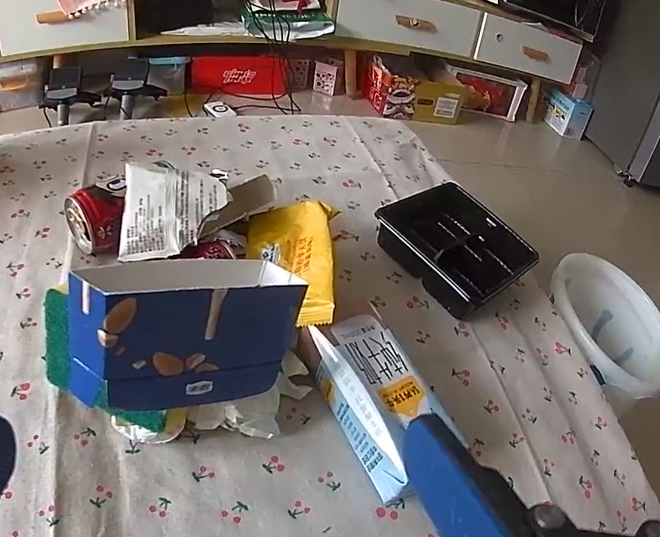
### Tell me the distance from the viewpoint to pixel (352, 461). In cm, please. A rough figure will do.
26 centimeters

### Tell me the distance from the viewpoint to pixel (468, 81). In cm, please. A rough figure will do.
147 centimeters

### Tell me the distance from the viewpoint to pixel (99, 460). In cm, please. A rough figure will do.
22 centimeters

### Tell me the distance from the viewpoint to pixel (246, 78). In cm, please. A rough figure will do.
127 centimeters

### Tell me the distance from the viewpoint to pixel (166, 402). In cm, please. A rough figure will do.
20 centimeters

